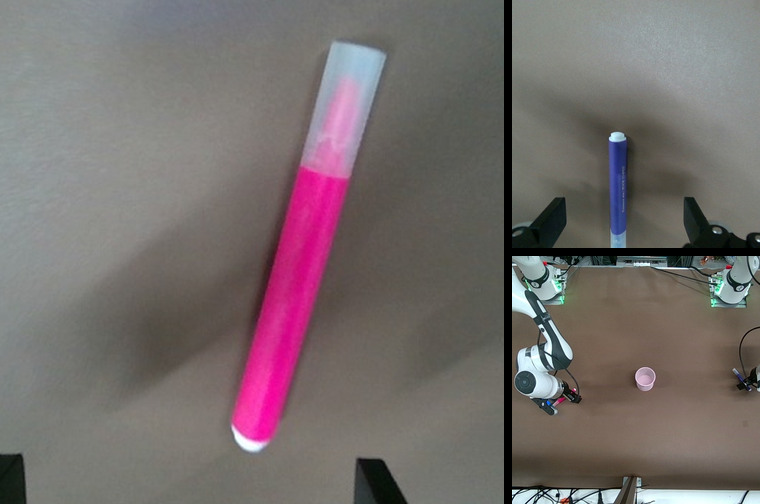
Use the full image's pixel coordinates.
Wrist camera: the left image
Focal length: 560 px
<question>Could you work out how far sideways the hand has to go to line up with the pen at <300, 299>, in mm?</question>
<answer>Right: 32 millimeters.</answer>
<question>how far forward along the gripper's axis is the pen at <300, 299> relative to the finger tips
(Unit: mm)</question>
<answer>Approx. 18 millimeters.</answer>
